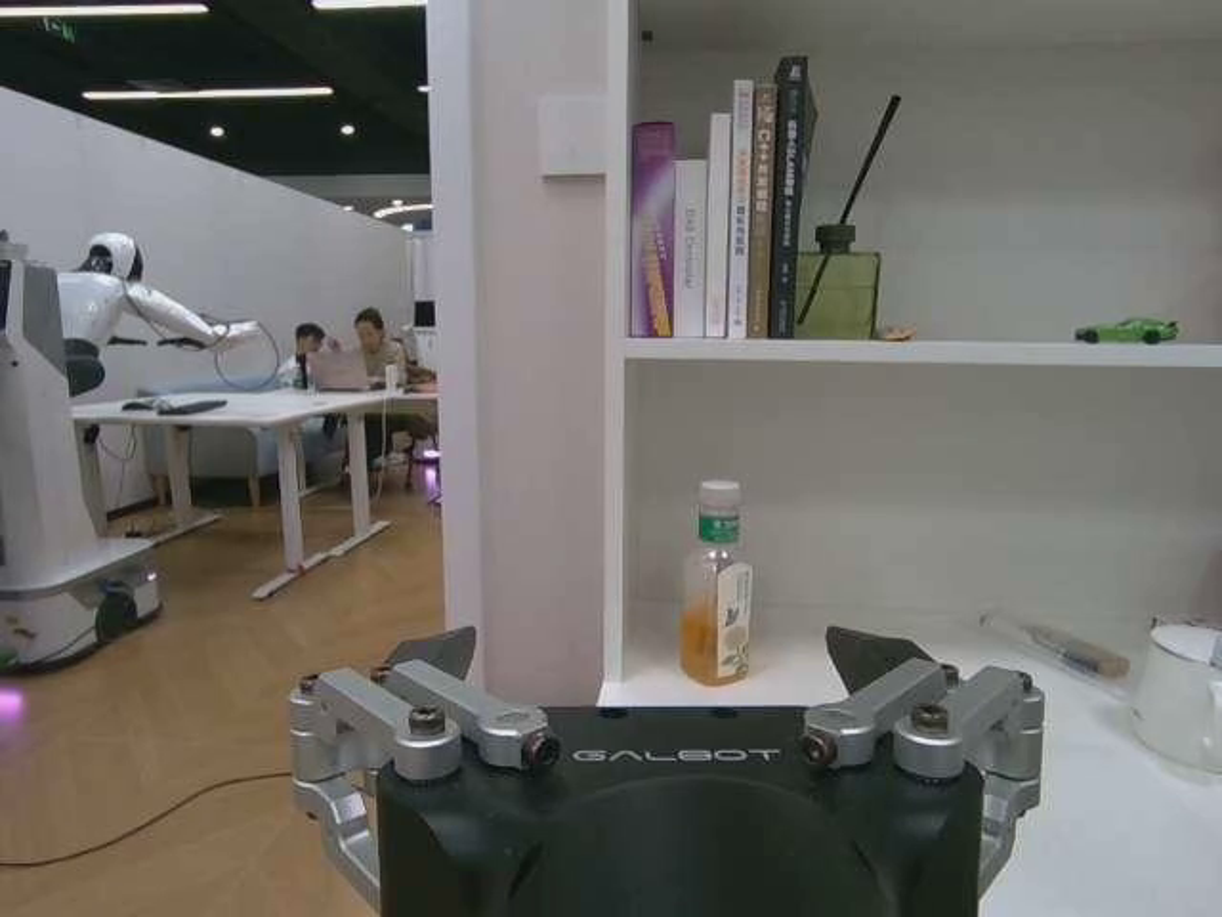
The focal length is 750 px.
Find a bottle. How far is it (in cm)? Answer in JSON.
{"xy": [715, 625], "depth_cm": 74.4}
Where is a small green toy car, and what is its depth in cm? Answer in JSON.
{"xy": [1135, 329], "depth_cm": 70.6}
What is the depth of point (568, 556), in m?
1.01
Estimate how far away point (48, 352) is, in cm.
233.7
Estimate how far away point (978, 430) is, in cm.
91.4
